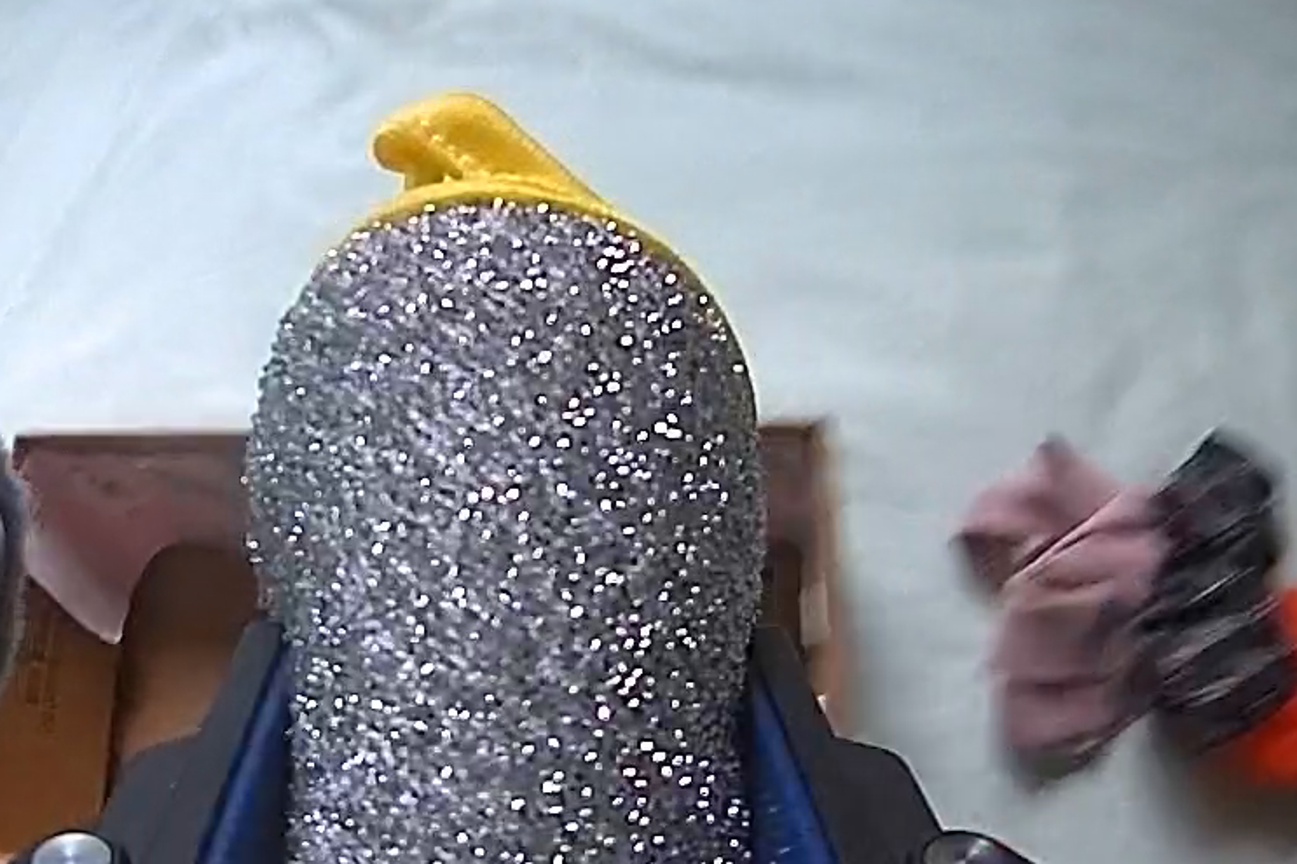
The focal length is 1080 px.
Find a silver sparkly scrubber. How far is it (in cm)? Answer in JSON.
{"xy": [507, 730], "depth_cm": 9.4}
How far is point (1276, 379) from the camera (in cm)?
34.0
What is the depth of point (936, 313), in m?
0.401
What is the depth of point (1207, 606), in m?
0.275
